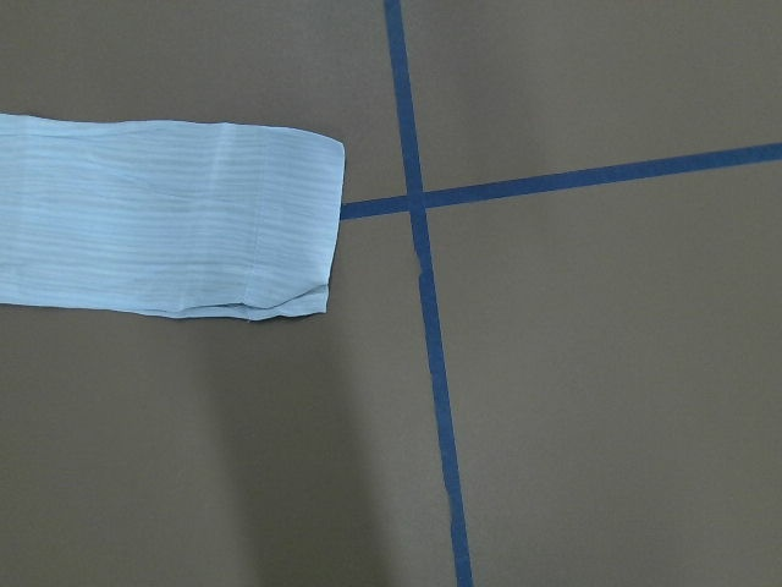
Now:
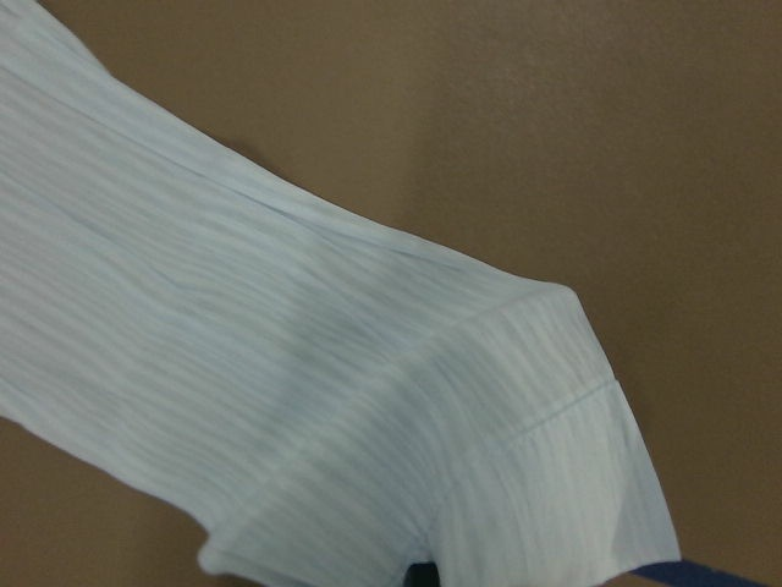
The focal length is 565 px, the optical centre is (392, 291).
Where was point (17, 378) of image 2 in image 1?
out of view
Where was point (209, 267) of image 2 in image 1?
[39, 178]
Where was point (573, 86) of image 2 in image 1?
[174, 6]
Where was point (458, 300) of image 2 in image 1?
[166, 137]
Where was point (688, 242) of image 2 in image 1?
[263, 59]
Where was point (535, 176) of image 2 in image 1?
[176, 59]
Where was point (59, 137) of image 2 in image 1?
out of view
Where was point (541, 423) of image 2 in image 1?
[227, 176]
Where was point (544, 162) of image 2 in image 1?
[177, 50]
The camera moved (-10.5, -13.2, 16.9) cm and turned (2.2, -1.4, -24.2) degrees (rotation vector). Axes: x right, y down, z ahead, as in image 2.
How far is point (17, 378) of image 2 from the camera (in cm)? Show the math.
Same point in image 1: out of view, so can't triangulate
Estimated depth ≈ 19.7 cm
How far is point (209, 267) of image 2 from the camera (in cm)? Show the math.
Same point in image 1: (39, 178)
Lens distortion: small
With the camera's turn undone = (39, 178) rotated by (-2.2, 1.4, 24.2) degrees = (132, 73)
Shift in y = 73 - 267 = -194 px
Pixels from centre = 73 - 291 = -218 px
Depth = (focal length · move down - pixels from centre · move ahead) / shift = (565 · (-13.2) - (-218) · 16.9) / (-194) = (-7458 - (-3684.2)) / (-194) = -3773.8 / (-194) = 19.5 cm
